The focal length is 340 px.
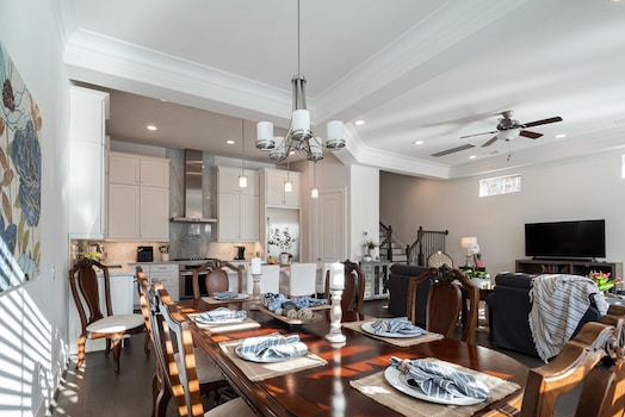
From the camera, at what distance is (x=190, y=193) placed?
6560 millimetres

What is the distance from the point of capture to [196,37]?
3028mm

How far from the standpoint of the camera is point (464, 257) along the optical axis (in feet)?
27.7

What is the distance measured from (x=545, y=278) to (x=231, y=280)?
12.9 feet

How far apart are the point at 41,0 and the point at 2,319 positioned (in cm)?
194

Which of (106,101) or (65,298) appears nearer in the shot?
(65,298)

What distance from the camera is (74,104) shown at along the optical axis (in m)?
3.35

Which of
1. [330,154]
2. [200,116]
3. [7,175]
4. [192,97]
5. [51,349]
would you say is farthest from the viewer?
[330,154]

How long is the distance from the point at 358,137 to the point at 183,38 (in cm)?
359

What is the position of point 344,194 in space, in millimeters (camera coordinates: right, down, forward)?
(603, -259, 6851)

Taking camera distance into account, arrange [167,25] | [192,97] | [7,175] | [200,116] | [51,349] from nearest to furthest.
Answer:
[7,175] → [51,349] → [167,25] → [192,97] → [200,116]

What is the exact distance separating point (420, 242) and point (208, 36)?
7089 mm

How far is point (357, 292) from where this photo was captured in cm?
286

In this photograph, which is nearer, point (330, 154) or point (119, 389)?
point (119, 389)

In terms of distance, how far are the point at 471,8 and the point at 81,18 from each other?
3.06 metres

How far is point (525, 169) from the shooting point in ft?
24.9

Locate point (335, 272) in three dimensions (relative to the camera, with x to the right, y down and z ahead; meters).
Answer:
(0.11, 0.31, 1.66)

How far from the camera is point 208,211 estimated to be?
6969 millimetres

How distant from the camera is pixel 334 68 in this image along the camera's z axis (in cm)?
366

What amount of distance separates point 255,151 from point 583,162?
6.24 meters

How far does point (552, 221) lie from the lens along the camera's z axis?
7.12 meters

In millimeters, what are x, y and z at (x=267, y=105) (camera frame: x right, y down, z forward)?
(-551, -1229, 4094)

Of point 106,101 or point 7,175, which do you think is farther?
point 106,101
